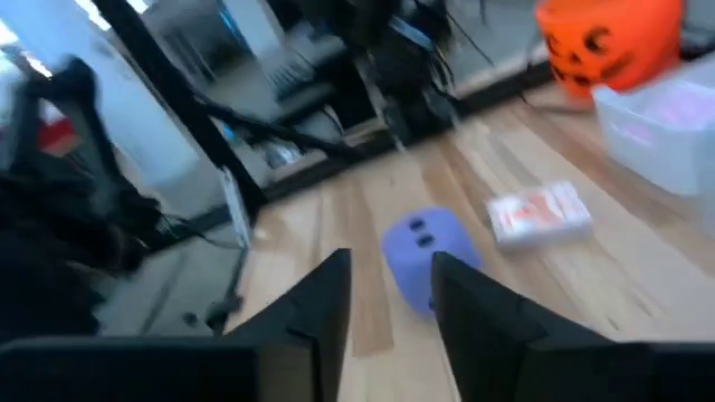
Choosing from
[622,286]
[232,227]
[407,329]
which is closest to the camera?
[622,286]

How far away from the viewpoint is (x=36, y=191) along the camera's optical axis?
1.29 m

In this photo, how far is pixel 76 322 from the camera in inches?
49.97

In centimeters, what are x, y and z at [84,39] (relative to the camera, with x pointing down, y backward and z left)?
(-162.0, -358.1, 271.6)

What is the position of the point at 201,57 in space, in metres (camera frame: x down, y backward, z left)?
(-1.969, -4.907, 2.116)

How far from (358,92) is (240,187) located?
48.5 cm

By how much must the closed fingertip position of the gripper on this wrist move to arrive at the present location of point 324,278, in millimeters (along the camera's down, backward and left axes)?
(-1, 25, 18)

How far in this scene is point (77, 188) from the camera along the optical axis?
4.549 ft

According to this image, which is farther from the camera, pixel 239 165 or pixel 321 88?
pixel 321 88

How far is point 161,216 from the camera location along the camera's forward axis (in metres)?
0.79

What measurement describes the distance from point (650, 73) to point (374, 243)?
1.421ft

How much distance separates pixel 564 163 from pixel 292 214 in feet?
1.45

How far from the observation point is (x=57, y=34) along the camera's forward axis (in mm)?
3454

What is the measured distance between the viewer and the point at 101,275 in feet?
4.70

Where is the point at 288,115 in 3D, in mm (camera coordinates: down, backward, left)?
(-244, -1019, 192)

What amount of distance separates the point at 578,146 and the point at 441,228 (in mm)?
267

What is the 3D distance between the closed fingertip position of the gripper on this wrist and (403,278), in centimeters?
23.8

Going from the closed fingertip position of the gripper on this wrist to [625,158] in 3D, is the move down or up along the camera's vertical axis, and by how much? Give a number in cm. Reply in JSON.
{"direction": "up", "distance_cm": 6.8}

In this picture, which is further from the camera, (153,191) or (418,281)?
(153,191)

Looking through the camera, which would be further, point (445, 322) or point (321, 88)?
point (321, 88)

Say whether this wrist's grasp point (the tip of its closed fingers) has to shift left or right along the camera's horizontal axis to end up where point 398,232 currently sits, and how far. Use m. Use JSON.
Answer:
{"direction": "right", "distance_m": 0.031}

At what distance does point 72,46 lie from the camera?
3.54 m

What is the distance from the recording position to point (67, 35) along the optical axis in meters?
3.50

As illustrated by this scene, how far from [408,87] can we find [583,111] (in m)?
0.27

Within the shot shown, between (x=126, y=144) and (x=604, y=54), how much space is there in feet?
15.01

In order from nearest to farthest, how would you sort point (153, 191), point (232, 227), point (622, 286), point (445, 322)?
point (445, 322) → point (622, 286) → point (232, 227) → point (153, 191)

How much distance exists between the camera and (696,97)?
0.41 meters
